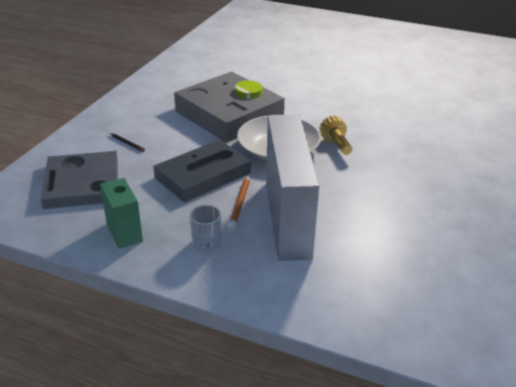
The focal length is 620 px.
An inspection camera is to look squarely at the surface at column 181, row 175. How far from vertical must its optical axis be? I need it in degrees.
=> 1
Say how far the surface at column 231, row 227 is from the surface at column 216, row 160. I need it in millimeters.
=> 177
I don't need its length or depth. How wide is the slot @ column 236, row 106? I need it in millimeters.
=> 21
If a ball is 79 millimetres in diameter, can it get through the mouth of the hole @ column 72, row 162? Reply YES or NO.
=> NO
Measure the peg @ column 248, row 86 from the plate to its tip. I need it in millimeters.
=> 13
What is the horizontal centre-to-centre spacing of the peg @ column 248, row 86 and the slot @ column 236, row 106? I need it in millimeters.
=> 63
